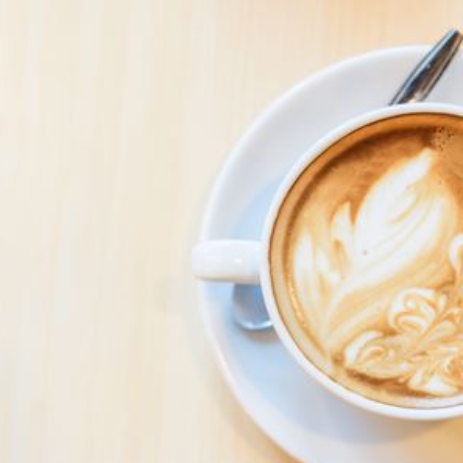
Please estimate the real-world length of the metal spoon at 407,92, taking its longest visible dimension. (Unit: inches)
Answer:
Roughly 5.0 in
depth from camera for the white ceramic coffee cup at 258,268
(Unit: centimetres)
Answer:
Roughly 39.7 cm
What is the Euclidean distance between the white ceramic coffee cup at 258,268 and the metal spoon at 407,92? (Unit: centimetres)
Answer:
Roughly 8.4 cm
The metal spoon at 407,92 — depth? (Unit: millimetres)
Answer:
Roughly 426 mm
